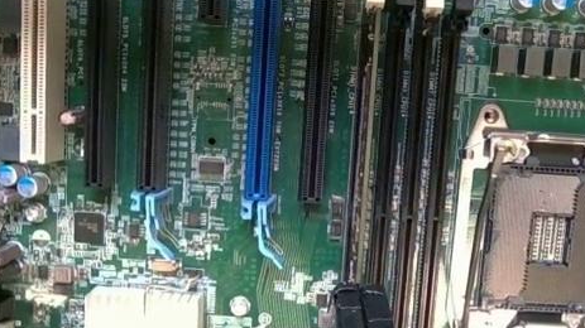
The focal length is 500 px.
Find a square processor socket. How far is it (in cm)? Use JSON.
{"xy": [546, 263], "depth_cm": 19.6}
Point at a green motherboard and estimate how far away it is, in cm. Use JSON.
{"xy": [542, 72], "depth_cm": 18.4}
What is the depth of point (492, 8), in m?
0.188
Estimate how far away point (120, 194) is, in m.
0.194
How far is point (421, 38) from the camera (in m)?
0.185
